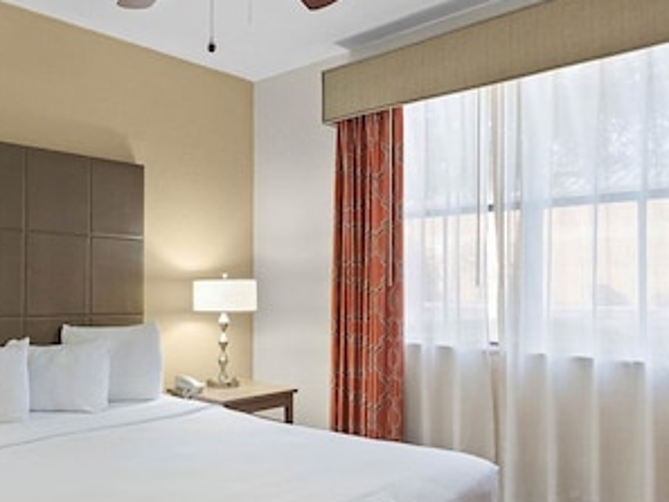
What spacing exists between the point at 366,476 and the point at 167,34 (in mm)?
2829

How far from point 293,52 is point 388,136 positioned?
0.85m

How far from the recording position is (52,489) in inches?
70.6

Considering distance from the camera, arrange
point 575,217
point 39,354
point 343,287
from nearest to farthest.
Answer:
point 39,354 → point 575,217 → point 343,287

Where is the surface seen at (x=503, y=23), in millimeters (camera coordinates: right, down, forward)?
(788, -1127, 3553)

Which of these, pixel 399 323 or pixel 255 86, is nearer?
pixel 399 323

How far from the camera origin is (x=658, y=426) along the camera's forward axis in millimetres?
3220

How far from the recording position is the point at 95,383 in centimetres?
295

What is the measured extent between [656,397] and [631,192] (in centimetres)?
92

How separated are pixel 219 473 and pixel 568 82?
2.57 meters

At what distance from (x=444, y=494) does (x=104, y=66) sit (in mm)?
2965

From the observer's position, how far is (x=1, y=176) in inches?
119

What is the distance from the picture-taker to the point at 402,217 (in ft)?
13.2

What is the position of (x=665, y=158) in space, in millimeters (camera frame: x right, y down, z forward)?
(1382, -394, 3259)

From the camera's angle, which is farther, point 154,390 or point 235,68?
point 235,68

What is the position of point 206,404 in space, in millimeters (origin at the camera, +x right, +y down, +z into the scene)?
(-680, 806, 3298)

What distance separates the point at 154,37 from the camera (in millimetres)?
3812

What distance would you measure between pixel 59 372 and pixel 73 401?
0.16m

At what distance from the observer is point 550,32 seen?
3.42 m

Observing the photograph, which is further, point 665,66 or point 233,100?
point 233,100

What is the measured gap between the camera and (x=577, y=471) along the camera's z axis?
343 centimetres

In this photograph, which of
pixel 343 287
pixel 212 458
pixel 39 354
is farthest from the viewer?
pixel 343 287

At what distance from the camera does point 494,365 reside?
147 inches
